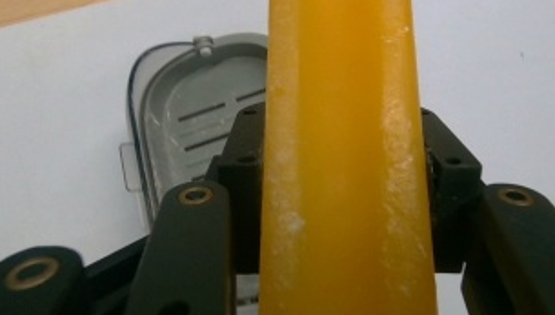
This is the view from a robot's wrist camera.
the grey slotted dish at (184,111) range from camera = 20.6 cm
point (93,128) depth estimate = 23.0 cm
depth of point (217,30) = 25.3 cm
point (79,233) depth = 21.3 cm
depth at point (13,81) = 23.5 cm
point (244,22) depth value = 25.6 cm
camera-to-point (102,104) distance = 23.4 cm
